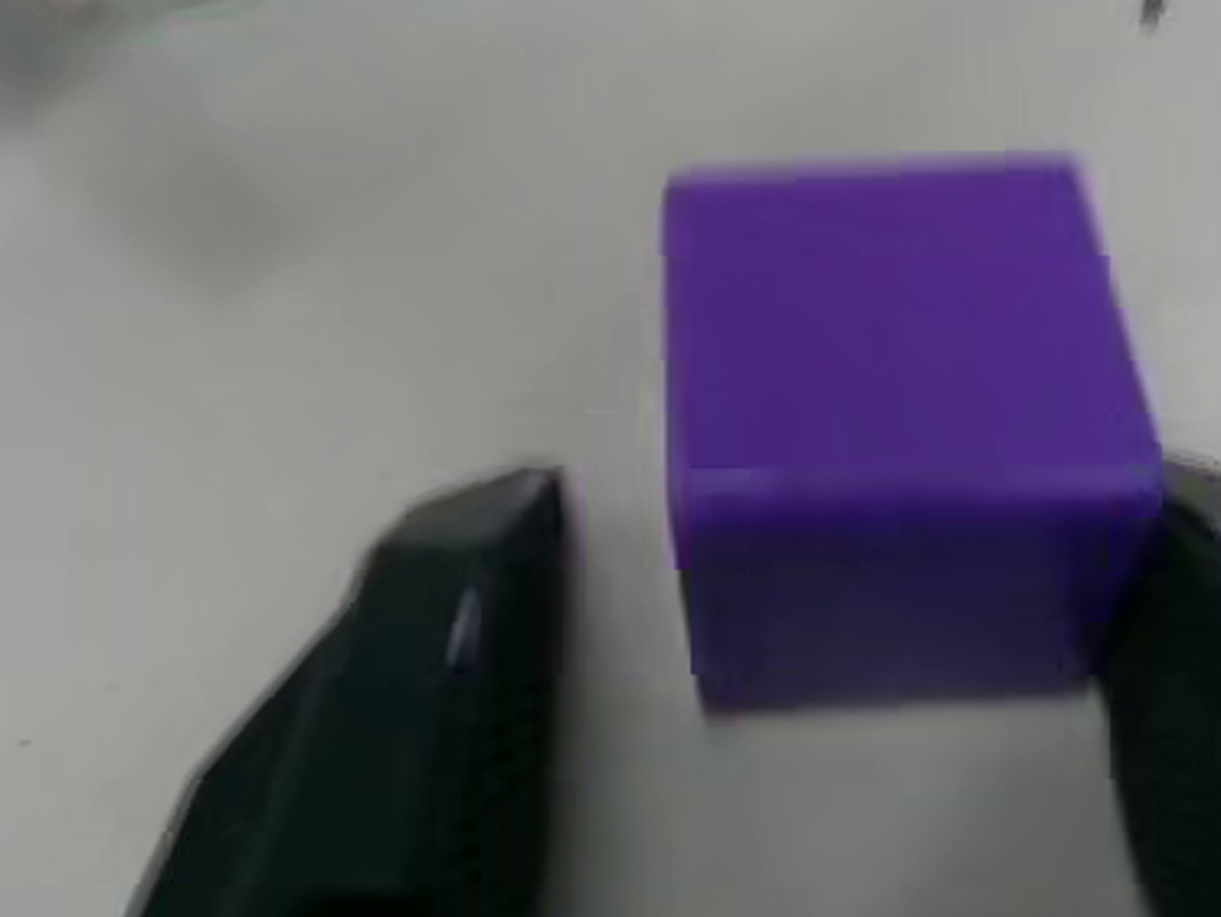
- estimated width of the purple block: 1 inch.
